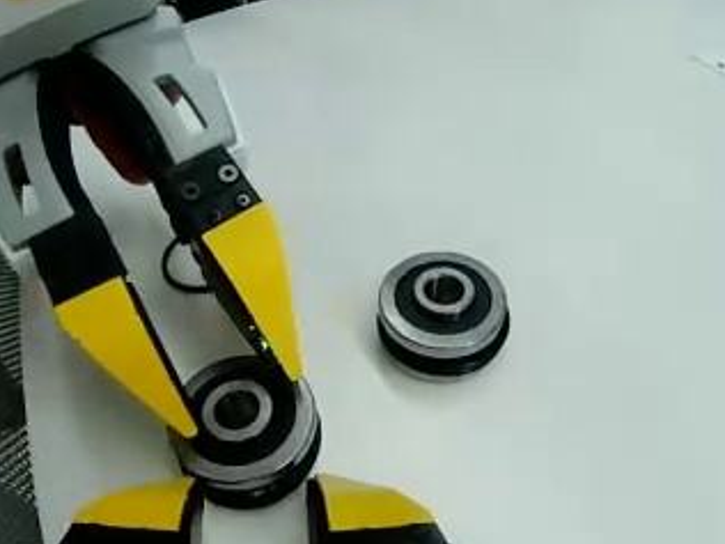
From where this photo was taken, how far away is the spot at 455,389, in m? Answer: 0.151 m.
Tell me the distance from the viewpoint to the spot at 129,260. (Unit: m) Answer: 0.204 m.
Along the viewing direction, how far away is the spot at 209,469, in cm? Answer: 11.6 cm.
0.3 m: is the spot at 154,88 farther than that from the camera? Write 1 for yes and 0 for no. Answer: 0
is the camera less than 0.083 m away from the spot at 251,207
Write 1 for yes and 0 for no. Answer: 0
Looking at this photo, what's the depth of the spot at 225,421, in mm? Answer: 124 mm.
